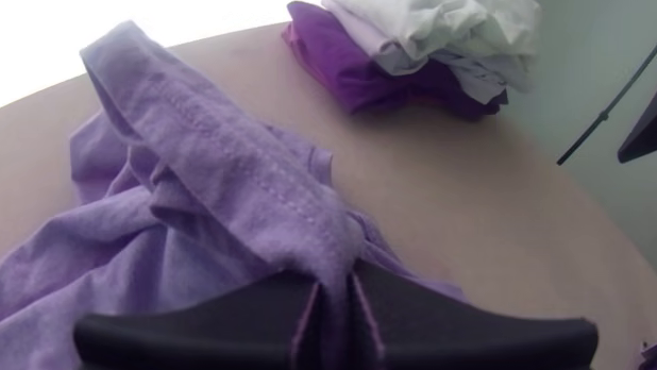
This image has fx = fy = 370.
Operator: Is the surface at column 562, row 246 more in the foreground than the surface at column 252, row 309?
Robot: no
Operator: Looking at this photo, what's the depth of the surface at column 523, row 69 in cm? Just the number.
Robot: 39.7
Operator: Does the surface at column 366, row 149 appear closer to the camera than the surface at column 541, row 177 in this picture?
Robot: yes
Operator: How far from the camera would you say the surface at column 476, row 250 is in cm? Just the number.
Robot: 31.1
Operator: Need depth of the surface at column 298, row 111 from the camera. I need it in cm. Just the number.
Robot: 34.1
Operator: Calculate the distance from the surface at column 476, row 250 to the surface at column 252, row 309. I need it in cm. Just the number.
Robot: 29.1
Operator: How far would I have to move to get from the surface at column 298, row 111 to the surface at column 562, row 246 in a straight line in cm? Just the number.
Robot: 34.1
